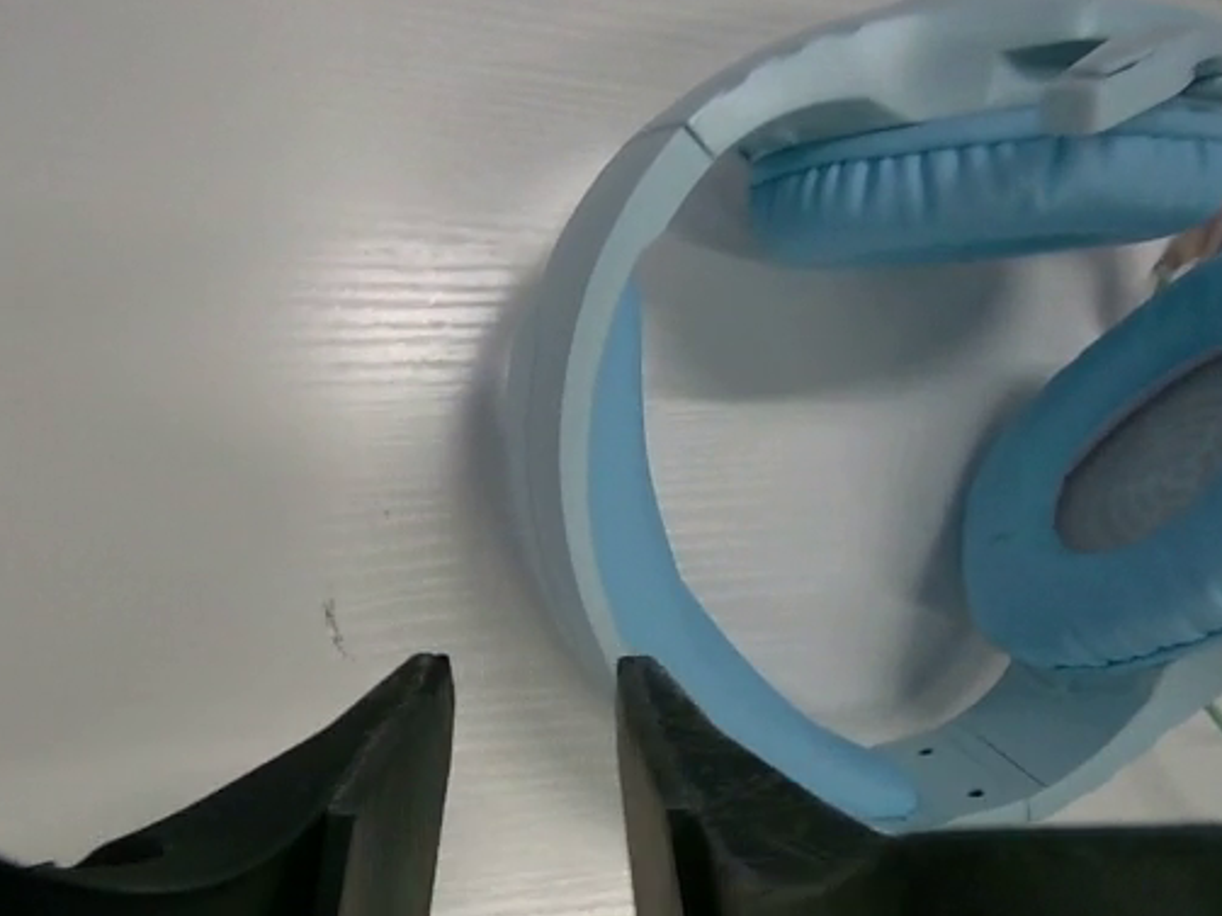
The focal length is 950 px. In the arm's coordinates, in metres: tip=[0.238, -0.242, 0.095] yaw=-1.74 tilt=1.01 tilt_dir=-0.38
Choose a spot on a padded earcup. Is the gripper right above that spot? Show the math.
Padded earcup: pixel (965, 185)
Going straight down, the gripper lands at: (435, 659)
Gap right in the picture: about 0.093 m
Gap up in the picture: about 0.094 m
Picture right, in the arm's axes = (cos(yaw), sin(yaw)) = (cos(-1.74), sin(-1.74)) = (-0.168, -0.986)
Picture up, in the arm's axes = (-sin(yaw), cos(yaw)) = (0.986, -0.168)
Move = gap right * picture right + gap up * picture up = 0.093 * (-0.168, -0.986) + 0.094 * (0.986, -0.168) = (0.077, -0.107) m
Target = tip + move = (0.238, -0.242) + (0.077, -0.107) = (0.315, -0.349) m
Length of the move = sqrt(0.077^2 + (-0.107)^2) = 0.132 m
Lined up (within 0.02 m)? 0.132 >= 0.02, so no
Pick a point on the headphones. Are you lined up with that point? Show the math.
Headphones: pixel (1150, 535)
Going straight down, the gripper lands at: (435, 659)
Gap right in the picture: about 0.153 m
Gap up in the picture: about 0.027 m
Picture right, in the arm's axes = (cos(yaw), sin(yaw)) = (cos(-1.74), sin(-1.74)) = (-0.168, -0.986)
Picture up, in the arm's axes = (-sin(yaw), cos(yaw)) = (0.986, -0.168)
Move = gap right * picture right + gap up * picture up = 0.153 * (-0.168, -0.986) + 0.027 * (0.986, -0.168) = (0.001, -0.155) m
Target = tip + move = (0.238, -0.242) + (0.001, -0.155) = (0.239, -0.397) m
Length of the move = sqrt(0.001^2 + (-0.155)^2) = 0.155 m
Lined up (within 0.02 m)? 0.155 >= 0.02, so no
